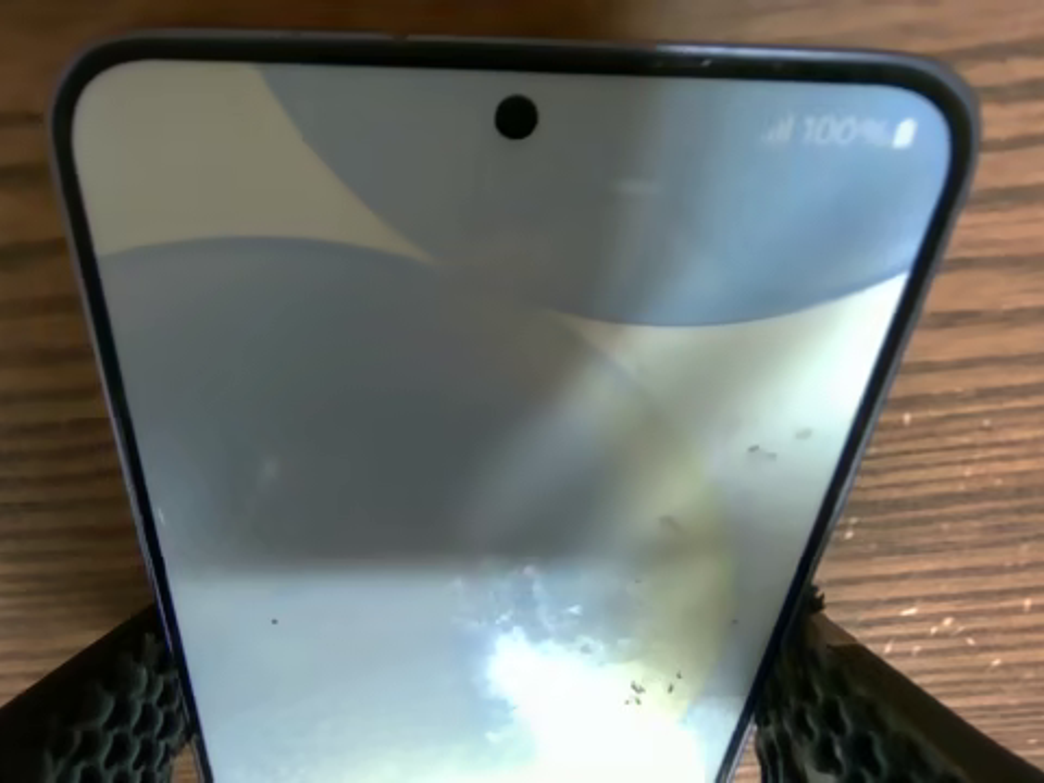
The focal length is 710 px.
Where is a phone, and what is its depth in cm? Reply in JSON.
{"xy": [510, 392], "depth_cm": 6.9}
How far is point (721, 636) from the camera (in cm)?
8.5
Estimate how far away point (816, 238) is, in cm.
6.1
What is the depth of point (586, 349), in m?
0.066
